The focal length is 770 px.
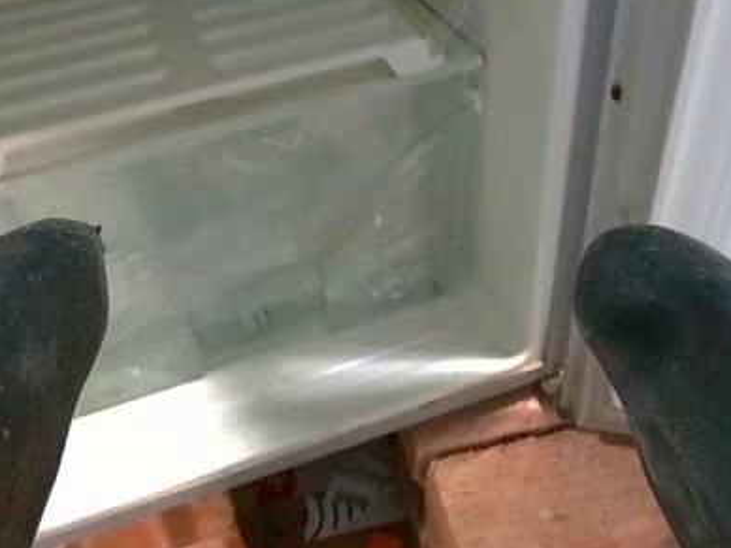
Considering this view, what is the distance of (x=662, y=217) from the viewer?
0.413 meters

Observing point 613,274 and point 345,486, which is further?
point 345,486

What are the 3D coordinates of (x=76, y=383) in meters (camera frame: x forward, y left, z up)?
(0.092, 0.035, -0.013)

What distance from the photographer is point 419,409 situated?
591 millimetres

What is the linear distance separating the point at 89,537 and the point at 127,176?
29.3 centimetres

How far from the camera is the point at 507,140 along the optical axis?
51.7 cm

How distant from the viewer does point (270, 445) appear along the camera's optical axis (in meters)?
0.566

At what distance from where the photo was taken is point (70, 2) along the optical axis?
0.558m

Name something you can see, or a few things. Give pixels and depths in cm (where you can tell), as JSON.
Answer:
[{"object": "white ribbed shelf", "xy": [176, 42], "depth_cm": 49.7}, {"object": "clear crisper drawer", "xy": [262, 230]}]

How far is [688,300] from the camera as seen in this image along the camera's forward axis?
84 millimetres

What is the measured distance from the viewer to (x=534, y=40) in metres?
0.449

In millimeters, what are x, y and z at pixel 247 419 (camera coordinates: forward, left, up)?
(581, 89, -110)

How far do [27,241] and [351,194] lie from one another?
469 mm

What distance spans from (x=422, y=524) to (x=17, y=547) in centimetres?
64.1

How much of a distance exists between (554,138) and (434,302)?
21.7cm

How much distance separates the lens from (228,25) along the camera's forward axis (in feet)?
1.677

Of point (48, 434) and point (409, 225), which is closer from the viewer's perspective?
point (48, 434)

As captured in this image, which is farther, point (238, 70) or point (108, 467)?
point (108, 467)
